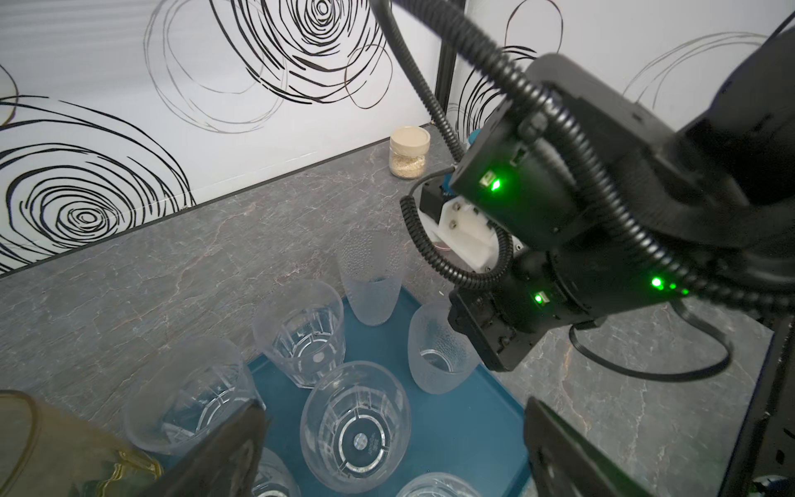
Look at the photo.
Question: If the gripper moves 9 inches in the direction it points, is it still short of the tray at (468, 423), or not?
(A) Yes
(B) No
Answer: B

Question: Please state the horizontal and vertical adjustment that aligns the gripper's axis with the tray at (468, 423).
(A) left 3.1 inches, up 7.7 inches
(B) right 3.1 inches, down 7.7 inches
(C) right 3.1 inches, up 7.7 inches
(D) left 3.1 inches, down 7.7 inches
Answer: B

